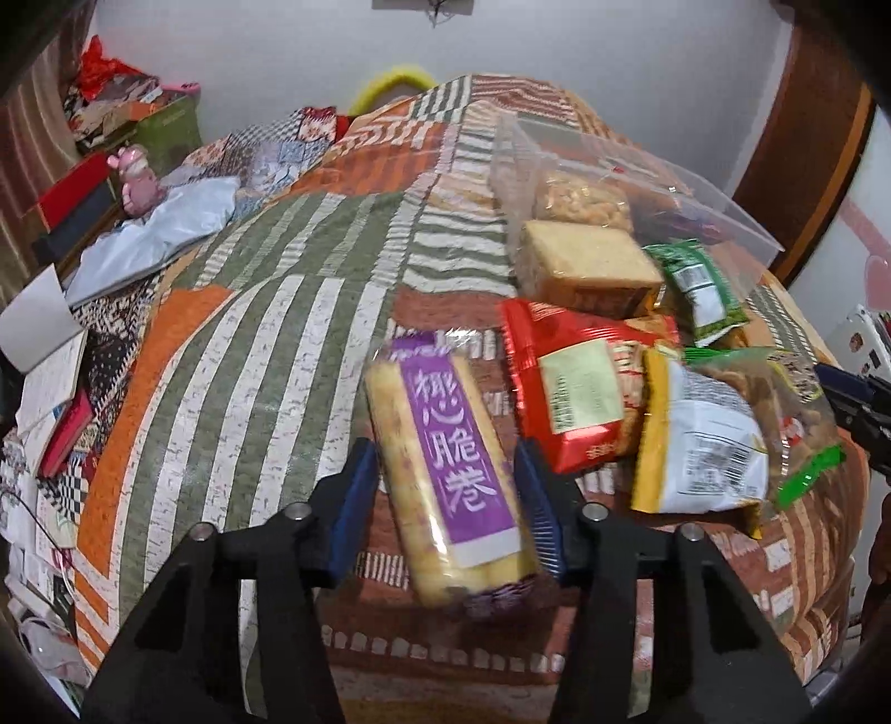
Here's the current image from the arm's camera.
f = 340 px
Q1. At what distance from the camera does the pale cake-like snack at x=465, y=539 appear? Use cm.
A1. Around 8.8 centimeters.

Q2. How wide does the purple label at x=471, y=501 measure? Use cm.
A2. 1.9 centimeters

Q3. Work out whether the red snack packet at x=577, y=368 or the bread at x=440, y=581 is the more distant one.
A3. The red snack packet, I'd say.

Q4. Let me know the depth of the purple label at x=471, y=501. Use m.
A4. Roughly 0.096 meters from the viewpoint.

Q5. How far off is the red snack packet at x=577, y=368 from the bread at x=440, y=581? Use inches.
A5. About 3.6 inches.

